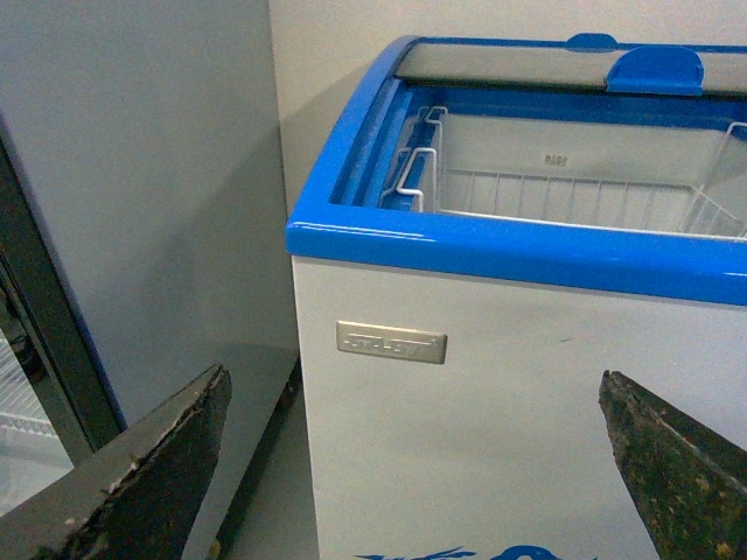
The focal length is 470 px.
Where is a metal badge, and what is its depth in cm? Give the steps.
Pixel: (411, 344)
Opposite edges: (336, 336), (445, 349)
Span in pixels = sqrt((445 - 336)^2 + (349 - 336)^2) = 110 px
Real span ≈ 7.2 cm
Depth = focal length * real span / span in pixels = 470 * 7.2 / 110 = 30.8 cm
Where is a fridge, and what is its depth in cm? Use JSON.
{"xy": [517, 244], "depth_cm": 25.4}
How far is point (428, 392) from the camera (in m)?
0.323
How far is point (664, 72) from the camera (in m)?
0.423
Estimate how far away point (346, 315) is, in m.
0.303
